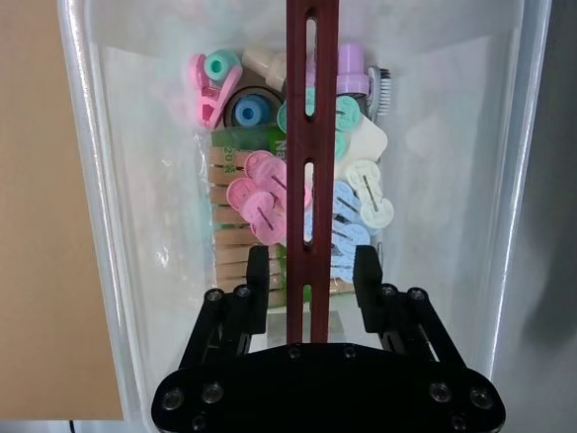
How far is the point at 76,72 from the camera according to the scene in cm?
16.4

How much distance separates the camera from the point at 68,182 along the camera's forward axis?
0.362 m

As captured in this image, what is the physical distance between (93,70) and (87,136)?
28 mm

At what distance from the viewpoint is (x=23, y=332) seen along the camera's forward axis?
40.3 cm

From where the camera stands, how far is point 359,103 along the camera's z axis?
304mm

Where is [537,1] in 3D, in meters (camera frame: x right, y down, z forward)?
(0.101, -0.087, 0.157)

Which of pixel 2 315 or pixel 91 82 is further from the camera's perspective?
pixel 2 315

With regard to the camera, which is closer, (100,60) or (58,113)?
(100,60)

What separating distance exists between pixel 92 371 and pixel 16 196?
0.201m

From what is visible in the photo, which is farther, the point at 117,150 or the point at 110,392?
the point at 110,392

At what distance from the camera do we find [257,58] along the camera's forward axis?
289 millimetres

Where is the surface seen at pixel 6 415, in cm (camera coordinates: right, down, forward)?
(-31.8, 22.4, 42.8)

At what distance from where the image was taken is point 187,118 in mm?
304

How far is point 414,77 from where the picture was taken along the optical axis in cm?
30.7

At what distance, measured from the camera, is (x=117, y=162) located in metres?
0.183

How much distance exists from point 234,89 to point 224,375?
23.1 cm

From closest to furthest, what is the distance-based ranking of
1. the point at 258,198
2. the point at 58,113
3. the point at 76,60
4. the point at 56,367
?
the point at 76,60 → the point at 258,198 → the point at 58,113 → the point at 56,367

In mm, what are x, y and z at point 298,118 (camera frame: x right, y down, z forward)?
(4, -38, 151)

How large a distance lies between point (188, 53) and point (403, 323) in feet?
0.790

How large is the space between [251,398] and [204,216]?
0.230 m

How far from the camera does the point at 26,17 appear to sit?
32.2 centimetres

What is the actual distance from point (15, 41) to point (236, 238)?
10.02 inches

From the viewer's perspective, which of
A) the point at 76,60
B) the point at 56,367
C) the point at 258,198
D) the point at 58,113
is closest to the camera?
the point at 76,60
